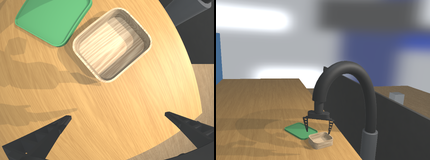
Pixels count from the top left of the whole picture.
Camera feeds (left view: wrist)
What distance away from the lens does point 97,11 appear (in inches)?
7.54

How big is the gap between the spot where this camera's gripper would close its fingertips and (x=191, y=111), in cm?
23.7

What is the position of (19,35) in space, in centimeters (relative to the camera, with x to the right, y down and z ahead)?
(-21.4, -11.0, 19.5)

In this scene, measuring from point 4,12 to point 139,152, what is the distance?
0.556 m

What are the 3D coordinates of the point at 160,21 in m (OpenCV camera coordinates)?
(0.114, -0.126, 0.193)

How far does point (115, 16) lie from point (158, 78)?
0.491 ft

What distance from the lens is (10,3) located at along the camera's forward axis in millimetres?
181

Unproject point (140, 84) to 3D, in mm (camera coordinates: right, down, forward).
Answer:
(65, 8, 208)

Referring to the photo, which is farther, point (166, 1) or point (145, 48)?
point (166, 1)

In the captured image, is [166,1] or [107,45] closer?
[107,45]

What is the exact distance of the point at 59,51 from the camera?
0.658 ft

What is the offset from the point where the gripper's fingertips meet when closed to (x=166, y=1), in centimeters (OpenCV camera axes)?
(36.5, -53.1, 39.3)

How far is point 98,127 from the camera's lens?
0.218m

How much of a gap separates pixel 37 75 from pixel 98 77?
141mm

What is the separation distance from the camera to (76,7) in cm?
18.7

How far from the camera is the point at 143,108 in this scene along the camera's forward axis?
21.3 cm

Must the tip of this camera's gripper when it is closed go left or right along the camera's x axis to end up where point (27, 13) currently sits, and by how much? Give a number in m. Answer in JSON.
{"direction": "left", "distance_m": 0.207}

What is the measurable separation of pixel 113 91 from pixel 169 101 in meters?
0.126

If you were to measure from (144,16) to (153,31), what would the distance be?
0.116ft

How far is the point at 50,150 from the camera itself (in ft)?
0.750

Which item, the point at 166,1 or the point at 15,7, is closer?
the point at 15,7

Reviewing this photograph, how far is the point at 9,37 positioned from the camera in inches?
7.64

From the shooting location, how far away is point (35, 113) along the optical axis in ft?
0.708

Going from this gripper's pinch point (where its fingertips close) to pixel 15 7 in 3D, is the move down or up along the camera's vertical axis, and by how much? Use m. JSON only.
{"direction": "up", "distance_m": 0.242}

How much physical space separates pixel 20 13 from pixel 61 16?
132 mm
